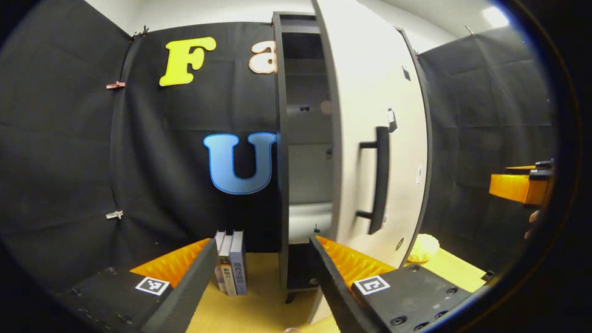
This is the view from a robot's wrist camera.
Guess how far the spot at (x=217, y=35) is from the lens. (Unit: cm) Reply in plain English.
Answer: In camera coordinates, the spot at (x=217, y=35) has a depth of 72.8 cm.
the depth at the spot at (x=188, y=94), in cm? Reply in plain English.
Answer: The spot at (x=188, y=94) appears at a camera distance of 72.9 cm.
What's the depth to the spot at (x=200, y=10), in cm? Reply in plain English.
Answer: The spot at (x=200, y=10) has a depth from the camera of 67.3 cm.
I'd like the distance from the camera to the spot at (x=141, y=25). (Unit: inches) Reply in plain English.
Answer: Looking through the camera, the spot at (x=141, y=25) is about 22.6 in away.
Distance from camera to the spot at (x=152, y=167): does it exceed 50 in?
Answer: No
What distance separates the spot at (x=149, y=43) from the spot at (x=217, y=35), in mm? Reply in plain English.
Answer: The spot at (x=149, y=43) and the spot at (x=217, y=35) sit about 405 mm from each other.
